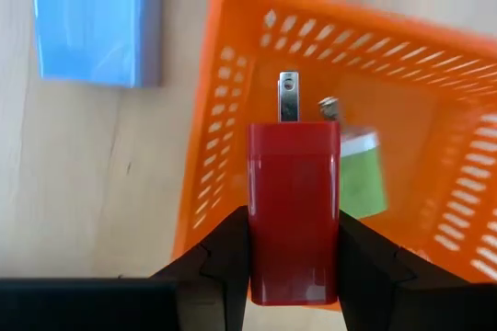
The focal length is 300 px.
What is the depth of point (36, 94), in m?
0.150
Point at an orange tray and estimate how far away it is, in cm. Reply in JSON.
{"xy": [448, 87], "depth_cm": 14.7}
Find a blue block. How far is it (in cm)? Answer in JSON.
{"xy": [98, 35], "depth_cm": 11.9}
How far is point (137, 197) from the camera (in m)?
0.166
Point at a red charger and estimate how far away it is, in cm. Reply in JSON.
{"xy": [293, 148], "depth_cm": 8.3}
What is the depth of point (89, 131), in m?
0.156
